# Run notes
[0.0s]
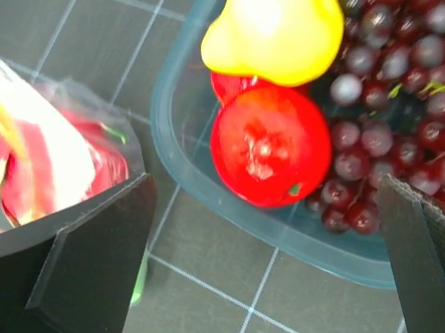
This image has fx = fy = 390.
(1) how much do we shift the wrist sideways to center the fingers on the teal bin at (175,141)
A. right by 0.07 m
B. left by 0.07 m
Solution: B
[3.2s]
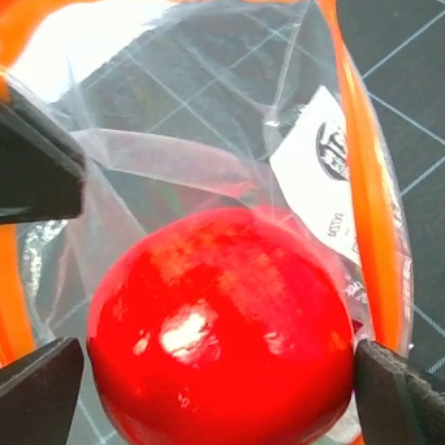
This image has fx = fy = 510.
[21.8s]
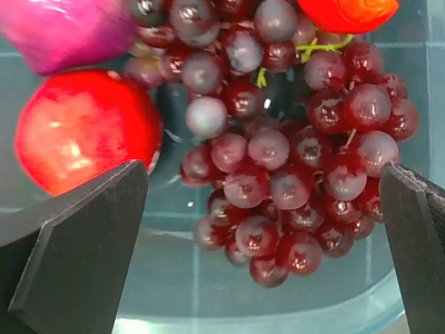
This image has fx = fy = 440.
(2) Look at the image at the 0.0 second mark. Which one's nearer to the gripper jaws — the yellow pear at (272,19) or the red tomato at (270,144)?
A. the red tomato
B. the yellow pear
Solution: A
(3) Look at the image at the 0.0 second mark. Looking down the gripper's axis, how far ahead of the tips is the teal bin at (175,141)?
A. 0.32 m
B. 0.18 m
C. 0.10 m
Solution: C
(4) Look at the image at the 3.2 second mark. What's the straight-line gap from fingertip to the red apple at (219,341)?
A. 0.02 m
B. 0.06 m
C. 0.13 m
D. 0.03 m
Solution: D
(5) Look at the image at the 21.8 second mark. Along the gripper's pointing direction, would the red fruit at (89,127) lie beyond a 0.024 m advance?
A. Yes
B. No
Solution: A
